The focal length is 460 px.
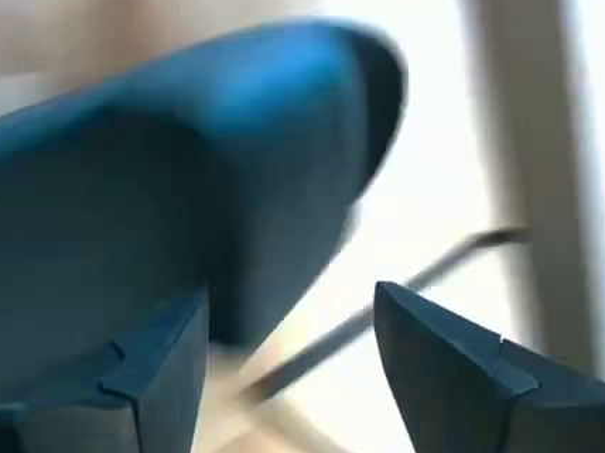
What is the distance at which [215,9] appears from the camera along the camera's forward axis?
0.607 ft

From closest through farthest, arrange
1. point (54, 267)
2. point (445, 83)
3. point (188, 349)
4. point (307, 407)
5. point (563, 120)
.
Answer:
point (188, 349), point (54, 267), point (307, 407), point (445, 83), point (563, 120)

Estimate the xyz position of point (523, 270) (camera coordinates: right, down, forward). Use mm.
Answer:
(151, 30, 331)

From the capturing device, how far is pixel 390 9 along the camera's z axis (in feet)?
0.790

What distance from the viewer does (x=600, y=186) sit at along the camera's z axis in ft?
1.265

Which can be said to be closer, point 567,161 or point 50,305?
point 50,305

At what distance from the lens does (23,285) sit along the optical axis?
0.152 m

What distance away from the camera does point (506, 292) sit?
321 mm

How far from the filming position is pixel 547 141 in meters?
0.336

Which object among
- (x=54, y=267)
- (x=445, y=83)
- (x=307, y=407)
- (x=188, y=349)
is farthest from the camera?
(x=445, y=83)

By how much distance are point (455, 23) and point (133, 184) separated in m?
0.210

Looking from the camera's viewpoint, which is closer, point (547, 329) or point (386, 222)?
point (386, 222)

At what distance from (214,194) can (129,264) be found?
0.044 m

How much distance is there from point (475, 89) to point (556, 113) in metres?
0.094

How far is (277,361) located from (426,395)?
0.460 ft

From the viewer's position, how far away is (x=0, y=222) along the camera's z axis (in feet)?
0.476

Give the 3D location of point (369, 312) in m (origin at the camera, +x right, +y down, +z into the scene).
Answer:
(0.035, 0.046, 0.249)

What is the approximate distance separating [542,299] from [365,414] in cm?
17.5

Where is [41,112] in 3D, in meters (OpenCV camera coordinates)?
(-0.089, -0.039, 0.148)

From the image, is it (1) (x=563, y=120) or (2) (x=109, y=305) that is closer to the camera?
(2) (x=109, y=305)

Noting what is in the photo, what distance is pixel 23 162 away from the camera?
14.7 centimetres

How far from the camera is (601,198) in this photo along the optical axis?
0.388 m

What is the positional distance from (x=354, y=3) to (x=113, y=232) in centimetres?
15.9
